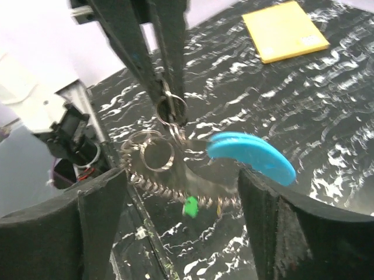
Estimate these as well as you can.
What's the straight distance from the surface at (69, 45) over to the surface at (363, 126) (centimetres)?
72.1

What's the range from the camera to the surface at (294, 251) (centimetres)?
7.5

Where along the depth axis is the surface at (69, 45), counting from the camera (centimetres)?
63.5

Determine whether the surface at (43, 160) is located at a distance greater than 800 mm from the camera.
nope

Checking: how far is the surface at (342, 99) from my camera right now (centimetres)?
44.2

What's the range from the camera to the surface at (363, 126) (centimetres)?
40.1

